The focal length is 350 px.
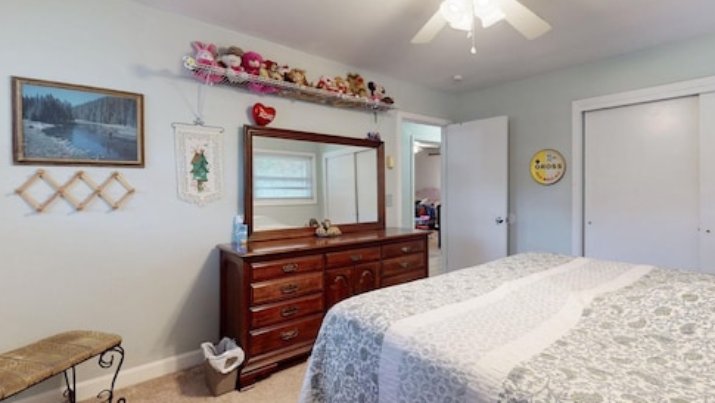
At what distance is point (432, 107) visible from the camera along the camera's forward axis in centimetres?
393

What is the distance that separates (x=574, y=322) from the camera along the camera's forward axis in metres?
1.16

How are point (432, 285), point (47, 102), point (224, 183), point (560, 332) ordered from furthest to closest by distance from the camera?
1. point (224, 183)
2. point (47, 102)
3. point (432, 285)
4. point (560, 332)

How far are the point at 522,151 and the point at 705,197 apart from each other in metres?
1.53

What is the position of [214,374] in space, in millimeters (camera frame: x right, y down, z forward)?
(-811, 1000, 2188)

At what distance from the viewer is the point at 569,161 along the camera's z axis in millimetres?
3116

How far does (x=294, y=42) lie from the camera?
9.08 ft

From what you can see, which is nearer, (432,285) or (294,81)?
(432,285)

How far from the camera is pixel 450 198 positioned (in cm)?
415

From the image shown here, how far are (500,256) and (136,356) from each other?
3.17 metres

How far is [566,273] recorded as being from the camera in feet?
5.70

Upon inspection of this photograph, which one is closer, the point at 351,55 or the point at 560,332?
the point at 560,332

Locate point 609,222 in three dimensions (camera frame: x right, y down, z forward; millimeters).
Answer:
(2306, 185, 2931)

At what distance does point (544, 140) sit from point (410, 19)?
76.8 inches

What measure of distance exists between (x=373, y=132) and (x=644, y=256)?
2654 millimetres

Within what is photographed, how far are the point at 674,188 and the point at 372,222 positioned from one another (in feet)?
8.49

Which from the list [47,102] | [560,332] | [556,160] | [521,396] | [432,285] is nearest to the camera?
[521,396]

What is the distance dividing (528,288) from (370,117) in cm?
233

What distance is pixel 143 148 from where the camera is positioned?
236 cm

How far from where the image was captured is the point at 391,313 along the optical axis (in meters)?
1.32

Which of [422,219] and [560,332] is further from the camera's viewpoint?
[422,219]

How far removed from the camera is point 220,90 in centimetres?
262

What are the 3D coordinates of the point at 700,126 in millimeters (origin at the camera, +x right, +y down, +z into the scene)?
(2648, -578, 2367)
